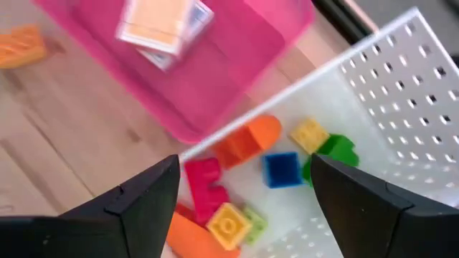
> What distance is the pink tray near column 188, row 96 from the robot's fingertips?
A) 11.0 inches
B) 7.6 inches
B) 7.6 inches
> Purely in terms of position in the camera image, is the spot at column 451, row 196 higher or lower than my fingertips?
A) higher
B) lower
B) lower
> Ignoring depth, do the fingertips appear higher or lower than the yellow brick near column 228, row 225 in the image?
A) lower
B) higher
B) higher
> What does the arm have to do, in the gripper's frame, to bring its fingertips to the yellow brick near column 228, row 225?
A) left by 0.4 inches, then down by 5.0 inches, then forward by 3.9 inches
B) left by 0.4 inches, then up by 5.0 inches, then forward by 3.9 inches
A) left by 0.4 inches, then down by 5.0 inches, then forward by 3.9 inches
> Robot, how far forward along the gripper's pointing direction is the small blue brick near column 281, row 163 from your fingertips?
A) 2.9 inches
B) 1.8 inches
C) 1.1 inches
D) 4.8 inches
D) 4.8 inches
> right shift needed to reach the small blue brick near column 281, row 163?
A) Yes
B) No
A) Yes
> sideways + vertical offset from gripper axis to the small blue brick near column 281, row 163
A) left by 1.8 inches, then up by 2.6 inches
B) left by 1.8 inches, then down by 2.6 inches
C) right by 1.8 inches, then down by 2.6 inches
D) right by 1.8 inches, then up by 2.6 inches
C) right by 1.8 inches, then down by 2.6 inches
